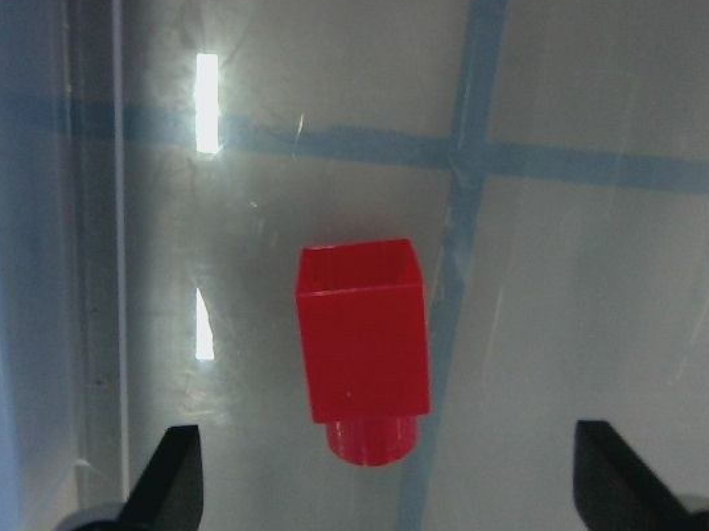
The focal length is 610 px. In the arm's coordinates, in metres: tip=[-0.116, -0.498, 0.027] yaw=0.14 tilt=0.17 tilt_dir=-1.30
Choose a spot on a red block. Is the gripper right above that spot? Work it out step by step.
Red block: pixel (362, 353)
Where the gripper would land: (383, 436)
Offset right in the picture ≈ -0.005 m
Offset up in the picture ≈ 0.027 m
Picture right, in the arm's axes = (cos(yaw), sin(yaw)) = (cos(0.14), sin(0.14)) = (0.990, 0.140)
Picture up, in the arm's axes = (-sin(yaw), cos(yaw)) = (-0.140, 0.990)
Move = offset right × picture right + offset up × picture up = -0.005 × (0.990, 0.140) + 0.027 × (-0.140, 0.990) = (-0.009, 0.026) m
New position = tip + move = (-0.116, -0.498) + (-0.009, 0.026) = (-0.125, -0.472) m
Length of the move = √((-0.009)² + 0.026²) = 0.028 m
Lined up (within 0.02 m)? 0.028 ≥ 0.02, so no
